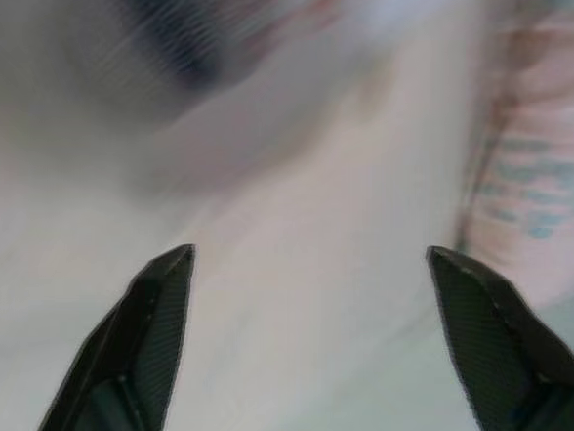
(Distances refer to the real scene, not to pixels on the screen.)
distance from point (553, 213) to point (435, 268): 19.8 cm.
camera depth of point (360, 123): 18.3 cm.
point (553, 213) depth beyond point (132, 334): 18.7 cm.
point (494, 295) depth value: 8.3 cm.
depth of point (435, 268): 11.1 cm.
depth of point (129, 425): 7.2 cm.
